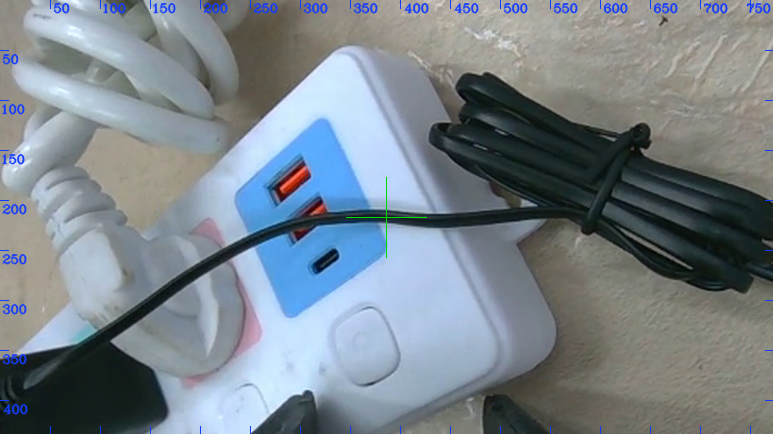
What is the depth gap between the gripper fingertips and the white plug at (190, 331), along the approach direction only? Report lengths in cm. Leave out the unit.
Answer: 1.6
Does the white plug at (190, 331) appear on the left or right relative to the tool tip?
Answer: left
